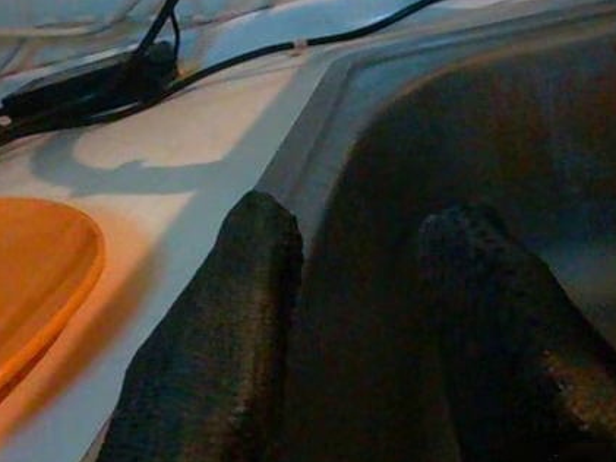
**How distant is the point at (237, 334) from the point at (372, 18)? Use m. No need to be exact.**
0.37m

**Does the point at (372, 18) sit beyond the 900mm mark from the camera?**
No

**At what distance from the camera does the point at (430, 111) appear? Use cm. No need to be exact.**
29cm

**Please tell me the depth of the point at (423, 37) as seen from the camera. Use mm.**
339mm

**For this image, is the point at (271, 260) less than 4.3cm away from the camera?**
No

